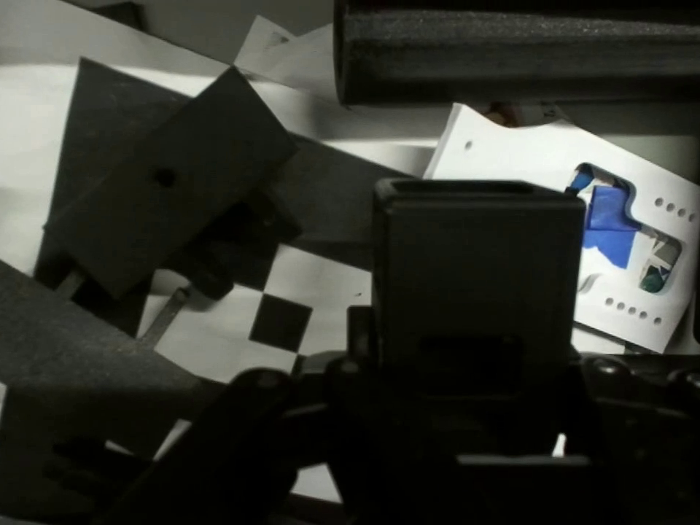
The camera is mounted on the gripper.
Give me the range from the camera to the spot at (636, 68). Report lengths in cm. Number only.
17.7
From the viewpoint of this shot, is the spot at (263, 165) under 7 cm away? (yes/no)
No.
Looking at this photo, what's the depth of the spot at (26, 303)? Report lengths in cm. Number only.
16.9
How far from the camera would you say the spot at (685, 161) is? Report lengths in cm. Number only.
22.1
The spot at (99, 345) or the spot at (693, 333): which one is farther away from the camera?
spot at (693, 333)
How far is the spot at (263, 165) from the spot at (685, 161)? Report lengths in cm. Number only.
17.4
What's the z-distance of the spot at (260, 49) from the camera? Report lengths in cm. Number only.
19.2
